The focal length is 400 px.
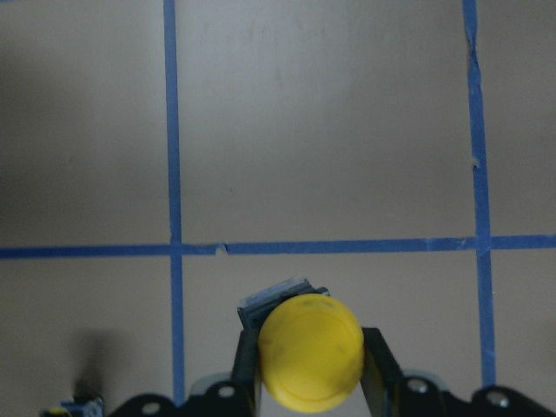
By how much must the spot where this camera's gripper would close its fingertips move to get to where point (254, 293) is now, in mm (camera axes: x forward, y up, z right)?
(166, -11, -32)

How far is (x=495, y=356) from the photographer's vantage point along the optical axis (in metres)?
0.295

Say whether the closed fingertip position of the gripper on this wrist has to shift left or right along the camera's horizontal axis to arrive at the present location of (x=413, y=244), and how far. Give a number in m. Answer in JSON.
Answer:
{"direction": "right", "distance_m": 0.090}

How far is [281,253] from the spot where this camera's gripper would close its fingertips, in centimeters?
16.6

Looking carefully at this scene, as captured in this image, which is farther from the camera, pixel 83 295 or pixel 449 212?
pixel 83 295

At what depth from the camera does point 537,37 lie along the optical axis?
298 millimetres

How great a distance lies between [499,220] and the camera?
0.978ft

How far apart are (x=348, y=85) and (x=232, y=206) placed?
5.29 inches

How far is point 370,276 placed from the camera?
12.29 inches

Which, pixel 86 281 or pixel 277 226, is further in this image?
pixel 86 281

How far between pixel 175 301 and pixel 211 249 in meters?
0.053

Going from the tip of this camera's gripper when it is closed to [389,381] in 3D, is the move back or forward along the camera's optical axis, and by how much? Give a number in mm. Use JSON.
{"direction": "back", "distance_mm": 42}

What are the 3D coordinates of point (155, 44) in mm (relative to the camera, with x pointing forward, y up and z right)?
(348, 141, -107)

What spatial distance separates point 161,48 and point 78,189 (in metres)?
0.143

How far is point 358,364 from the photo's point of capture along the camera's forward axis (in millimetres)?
138

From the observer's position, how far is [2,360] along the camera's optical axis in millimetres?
361

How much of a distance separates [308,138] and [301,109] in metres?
0.025

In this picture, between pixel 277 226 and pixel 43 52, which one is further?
pixel 43 52

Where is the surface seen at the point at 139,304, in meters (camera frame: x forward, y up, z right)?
(0.342, -0.081, -0.119)

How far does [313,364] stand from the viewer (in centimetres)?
13.4

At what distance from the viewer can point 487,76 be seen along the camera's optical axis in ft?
0.994

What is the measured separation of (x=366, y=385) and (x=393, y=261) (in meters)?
0.174

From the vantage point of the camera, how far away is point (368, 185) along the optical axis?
0.315 m

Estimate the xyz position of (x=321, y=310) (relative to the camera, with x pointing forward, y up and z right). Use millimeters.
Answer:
(140, -35, 15)

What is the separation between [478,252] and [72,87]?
1.199ft
